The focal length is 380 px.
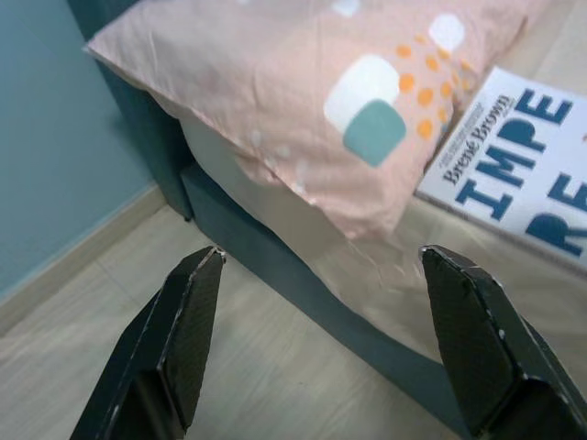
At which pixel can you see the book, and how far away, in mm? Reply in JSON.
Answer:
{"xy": [518, 165], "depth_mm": 329}

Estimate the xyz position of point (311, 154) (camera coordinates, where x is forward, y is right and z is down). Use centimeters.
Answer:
(31.3, 1.1, -5.5)

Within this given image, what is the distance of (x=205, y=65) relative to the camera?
1.136ft

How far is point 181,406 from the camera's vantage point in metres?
0.074

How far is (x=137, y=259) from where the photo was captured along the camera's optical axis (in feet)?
2.622

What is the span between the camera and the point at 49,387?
0.653 meters

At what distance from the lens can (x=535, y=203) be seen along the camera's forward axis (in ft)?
1.032

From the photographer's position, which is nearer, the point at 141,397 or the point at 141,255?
the point at 141,397

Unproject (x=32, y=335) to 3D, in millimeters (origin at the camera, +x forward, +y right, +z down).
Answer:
(706, -500, 217)

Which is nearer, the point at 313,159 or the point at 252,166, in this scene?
the point at 313,159

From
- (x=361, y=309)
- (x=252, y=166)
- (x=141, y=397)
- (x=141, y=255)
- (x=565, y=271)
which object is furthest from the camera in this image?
(x=141, y=255)

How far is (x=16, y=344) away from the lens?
697mm

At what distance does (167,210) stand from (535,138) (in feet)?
2.425

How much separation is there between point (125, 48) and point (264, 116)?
19.2 centimetres

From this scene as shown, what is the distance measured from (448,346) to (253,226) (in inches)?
20.08

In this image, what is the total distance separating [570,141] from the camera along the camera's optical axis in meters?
0.322

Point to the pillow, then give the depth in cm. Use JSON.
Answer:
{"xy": [311, 100], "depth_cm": 30.4}

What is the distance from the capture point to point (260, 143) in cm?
34.1

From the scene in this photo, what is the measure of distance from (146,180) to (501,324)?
80.9 centimetres
